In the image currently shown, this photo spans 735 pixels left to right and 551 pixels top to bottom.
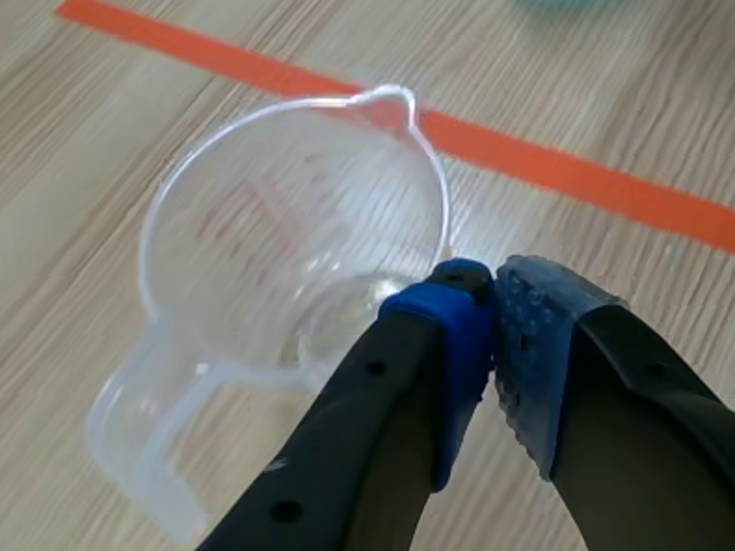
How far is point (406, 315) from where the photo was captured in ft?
0.338

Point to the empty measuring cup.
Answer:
(291, 220)

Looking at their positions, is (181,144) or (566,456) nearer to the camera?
(566,456)

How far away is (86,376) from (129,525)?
0.225 feet

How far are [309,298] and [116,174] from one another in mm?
135

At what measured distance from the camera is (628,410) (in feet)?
0.272

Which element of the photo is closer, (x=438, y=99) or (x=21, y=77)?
(x=438, y=99)

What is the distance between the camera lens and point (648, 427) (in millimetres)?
79

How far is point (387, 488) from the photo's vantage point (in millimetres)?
81

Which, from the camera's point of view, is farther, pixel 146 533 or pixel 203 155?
pixel 146 533

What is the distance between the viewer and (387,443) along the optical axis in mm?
79

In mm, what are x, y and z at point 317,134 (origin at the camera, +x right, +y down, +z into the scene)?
(-16, -46, 238)

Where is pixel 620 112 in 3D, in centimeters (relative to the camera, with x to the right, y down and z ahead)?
(11.1, -7.1, 31.0)

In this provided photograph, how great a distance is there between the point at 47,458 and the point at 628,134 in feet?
0.887

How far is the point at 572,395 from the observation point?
99 millimetres

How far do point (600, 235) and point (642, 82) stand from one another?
0.083 m

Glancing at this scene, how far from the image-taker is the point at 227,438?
11.10 inches

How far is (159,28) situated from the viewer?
1.372 ft
